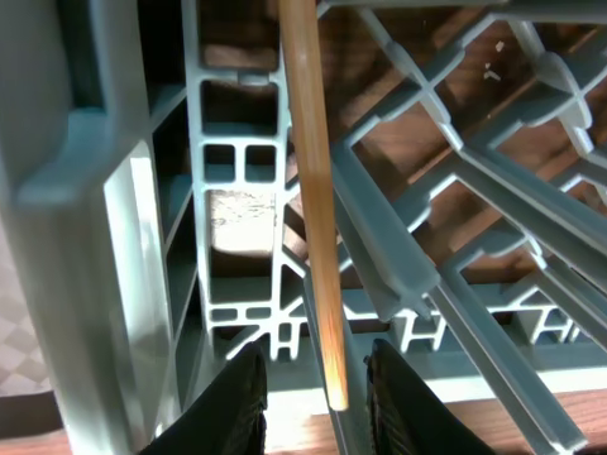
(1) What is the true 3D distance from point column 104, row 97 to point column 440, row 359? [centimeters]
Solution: 18.2 cm
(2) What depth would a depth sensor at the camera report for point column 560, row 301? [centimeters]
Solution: 17.2 cm
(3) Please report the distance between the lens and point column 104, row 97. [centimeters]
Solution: 6.4 cm
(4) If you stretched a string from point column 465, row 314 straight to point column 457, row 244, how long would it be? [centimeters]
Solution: 4.4 cm
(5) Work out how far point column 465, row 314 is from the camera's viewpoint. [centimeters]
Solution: 15.1 cm
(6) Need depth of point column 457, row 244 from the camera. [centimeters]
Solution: 18.6 cm
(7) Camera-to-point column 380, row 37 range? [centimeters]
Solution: 12.6 cm
